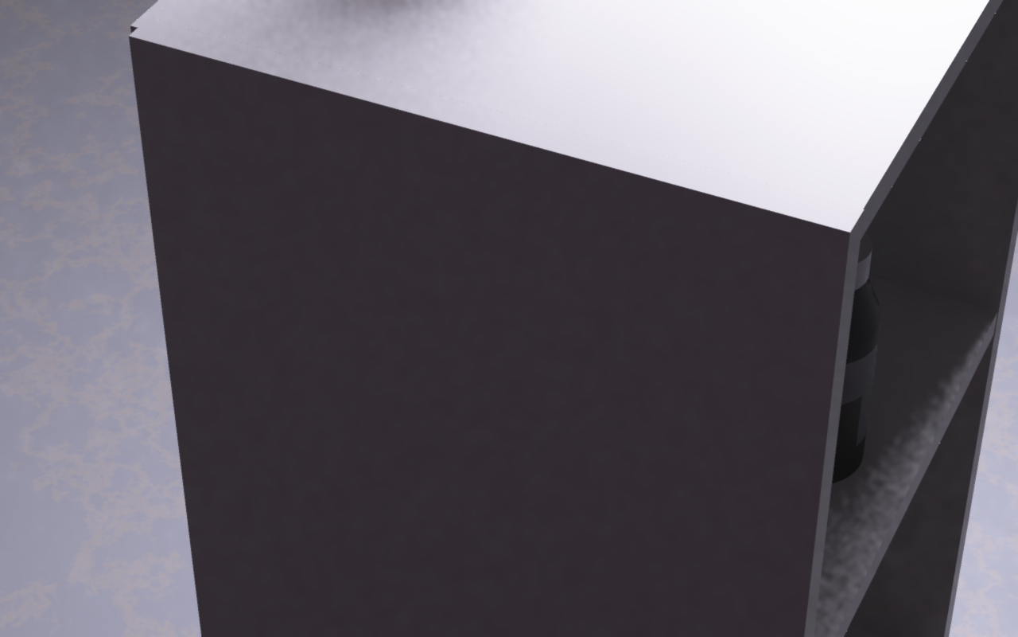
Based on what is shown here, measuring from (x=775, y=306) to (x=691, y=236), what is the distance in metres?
0.034

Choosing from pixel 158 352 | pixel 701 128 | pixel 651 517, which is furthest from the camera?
pixel 158 352

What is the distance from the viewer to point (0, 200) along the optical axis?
184.2 cm

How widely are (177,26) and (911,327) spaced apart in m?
0.374

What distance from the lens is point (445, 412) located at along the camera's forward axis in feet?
2.712

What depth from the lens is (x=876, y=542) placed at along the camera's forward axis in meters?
0.910

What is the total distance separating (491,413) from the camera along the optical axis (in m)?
0.817

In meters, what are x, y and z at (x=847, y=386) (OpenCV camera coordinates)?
(0.130, 0.026, 0.904)

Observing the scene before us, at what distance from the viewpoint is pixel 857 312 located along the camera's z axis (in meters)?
0.888

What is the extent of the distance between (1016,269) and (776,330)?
1.078 metres

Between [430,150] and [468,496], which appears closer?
[430,150]

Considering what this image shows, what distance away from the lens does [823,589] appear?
891mm

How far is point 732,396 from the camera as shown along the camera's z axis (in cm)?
76.2

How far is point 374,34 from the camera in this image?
789mm

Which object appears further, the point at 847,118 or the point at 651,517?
the point at 651,517

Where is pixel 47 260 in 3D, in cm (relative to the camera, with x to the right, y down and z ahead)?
(-35.0, -4.4, 178.2)

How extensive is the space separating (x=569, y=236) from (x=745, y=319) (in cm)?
6.2

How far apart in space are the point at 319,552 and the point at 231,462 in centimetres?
4.9

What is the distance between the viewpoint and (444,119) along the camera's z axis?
2.456ft

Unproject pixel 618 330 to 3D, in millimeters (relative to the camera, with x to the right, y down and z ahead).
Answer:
(36, 4, 767)

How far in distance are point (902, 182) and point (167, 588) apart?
683 millimetres

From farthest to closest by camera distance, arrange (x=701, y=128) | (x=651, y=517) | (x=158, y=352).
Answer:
(x=158, y=352) > (x=651, y=517) > (x=701, y=128)

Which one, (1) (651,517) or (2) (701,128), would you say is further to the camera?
(1) (651,517)
